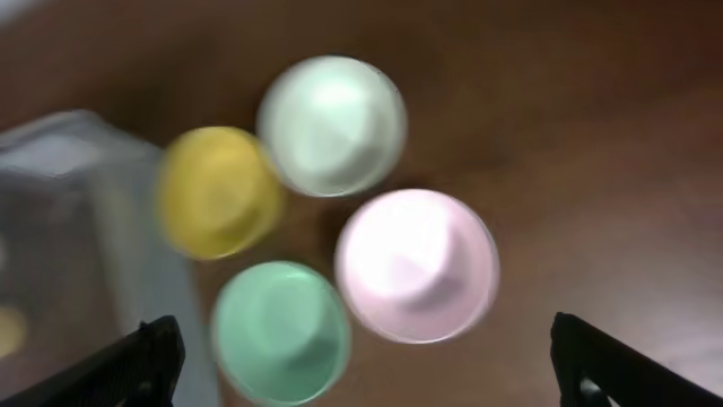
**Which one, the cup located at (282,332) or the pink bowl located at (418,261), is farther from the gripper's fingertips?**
the cup

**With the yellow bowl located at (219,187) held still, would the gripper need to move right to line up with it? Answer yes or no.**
no

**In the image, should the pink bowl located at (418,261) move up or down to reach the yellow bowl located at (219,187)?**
up

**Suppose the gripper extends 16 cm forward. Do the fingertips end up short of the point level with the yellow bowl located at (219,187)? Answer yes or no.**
yes

